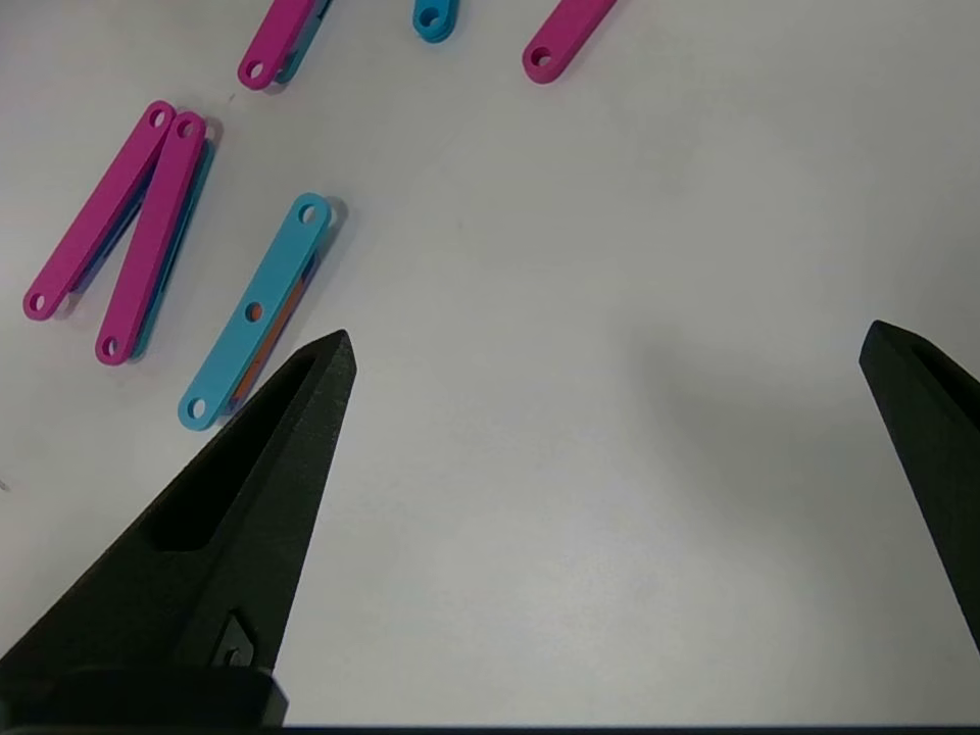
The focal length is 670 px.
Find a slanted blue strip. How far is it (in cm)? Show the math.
Position in the image: (300, 236)
Edge pixels: (191, 428), (322, 198)
Apparent size = sqrt((322 - 191)^2 + (428 - 198)^2) = 265 px
True size: about 11.7 cm
Depth = focal length * true size / apparent size = 670 * 11.7 / 265 = 29.6 cm
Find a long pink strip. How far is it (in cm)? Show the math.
Position in the image: (83, 241)
Edge pixels: (32, 318), (171, 106)
Apparent size = sqrt((171 - 32)^2 + (318 - 106)^2) = 254 px
True size: about 12.8 cm
Depth = focal length * true size / apparent size = 670 * 12.8 / 254 = 33.8 cm
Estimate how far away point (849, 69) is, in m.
0.253
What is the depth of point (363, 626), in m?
0.269
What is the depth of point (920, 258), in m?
0.235
